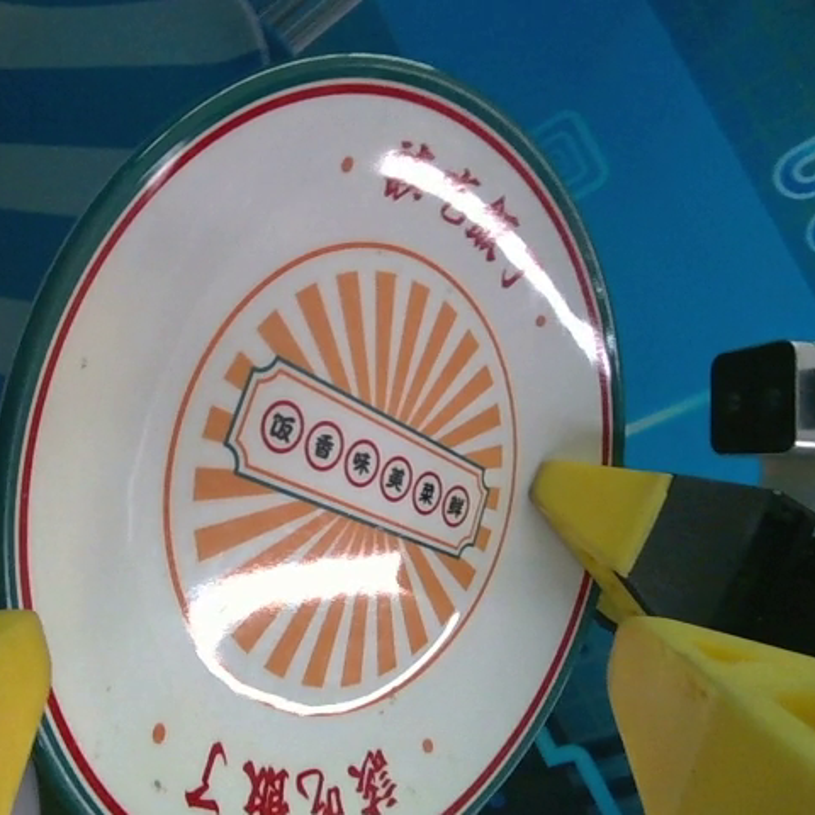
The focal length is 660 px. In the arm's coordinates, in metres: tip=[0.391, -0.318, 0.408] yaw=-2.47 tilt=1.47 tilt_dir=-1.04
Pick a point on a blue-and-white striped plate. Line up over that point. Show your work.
Blue-and-white striped plate: at (29, 170)
Where the gripper would land: (67, 753)
Error right in the picture ≈ -0.072 m
Error up in the picture ≈ 0.207 m
Picture right, in the arm's axes = (cos(yaw), sin(yaw)) = (cos(-2.47), sin(-2.47)) = (-0.783, -0.622)
Picture up, in the arm's axes = (-sin(yaw), cos(yaw)) = (0.622, -0.783)
Move = error right × picture right + error up × picture up = -0.072 × (-0.783, -0.622) + 0.207 × (0.622, -0.783) = (0.185, -0.117) m
New position = tip + move = (0.391, -0.318) + (0.185, -0.117) = (0.576, -0.435) m
Length of the move = √(0.185² + (-0.117)²) = 0.219 m
Already lined up (within 0.02 m)? 0.219 ≥ 0.02, so no
